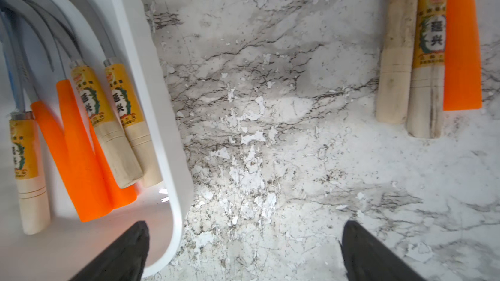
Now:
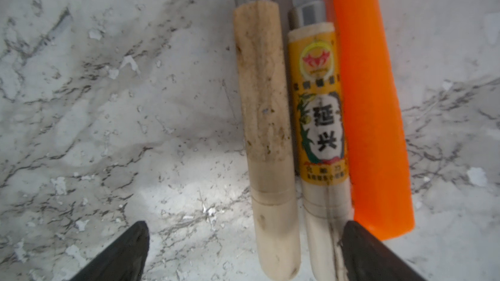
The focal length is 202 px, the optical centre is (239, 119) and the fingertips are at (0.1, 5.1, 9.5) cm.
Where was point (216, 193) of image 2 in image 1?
[353, 78]
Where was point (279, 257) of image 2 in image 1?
[397, 105]
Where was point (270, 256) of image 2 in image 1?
[392, 105]
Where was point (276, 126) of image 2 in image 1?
[410, 28]
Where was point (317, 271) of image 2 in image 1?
[415, 125]
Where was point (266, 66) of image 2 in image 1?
out of view
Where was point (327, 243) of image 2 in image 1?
[427, 102]
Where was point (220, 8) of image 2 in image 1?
out of view
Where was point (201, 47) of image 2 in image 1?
out of view
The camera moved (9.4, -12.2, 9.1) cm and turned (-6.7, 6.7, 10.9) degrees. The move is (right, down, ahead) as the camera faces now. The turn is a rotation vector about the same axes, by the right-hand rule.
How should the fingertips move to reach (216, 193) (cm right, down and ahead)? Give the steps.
Same point in image 1: (353, 78)
Lens distortion: small
Corrected for the turn = (353, 78) rotated by (6.7, -6.7, -10.9) degrees = (316, 37)
Disparity in y = 37 − 193 = -156 px
Pixels from centre = 37 − 119 = -82 px
Depth = (focal length × move down − pixels from centre × move ahead) ÷ disparity = (202 × (-12.2) − (-82) × 9.1) ÷ (-156) = (-2464.4 − (-746.2)) ÷ (-156) = -1718.2 ÷ (-156) = 11.0 cm
Right of the camera ≈ -1.3 cm
Down from the camera ≈ 3.8 cm
From the fingertips = (right, down, depth) − fingertips = (-1.3, 3.8, 11.0) − (0.1, 5.1, 9.5) = (-1.4, -1.3, 1.5) cm
Between the fingers? no
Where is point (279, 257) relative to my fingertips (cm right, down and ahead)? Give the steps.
Same point in image 1: (397, 105)
Lens distortion: small
Corrected for the turn = (397, 105) rotated by (6.7, -6.7, -10.9) degrees = (358, 57)
Disparity in y = 57 − 257 = -200 px
Pixels from centre = 57 − 119 = -62 px
Depth = (focal length × move down − pixels from centre × move ahead) ÷ disparity = (202 × (-12.2) − (-62) × 9.1) ÷ (-200) = (-2464.4 − (-564.2)) ÷ (-200) = -1900.2 ÷ (-200) = 9.5 cm
Right of the camera ≈ 1.8 cm
Down from the camera ≈ 6.1 cm
From the fingertips = (right, down, depth) − fingertips = (1.8, 6.1, 9.5) − (0.1, 5.1, 9.5) = (1.7, 1.0, 0.0) cm
Between the fingers? yes
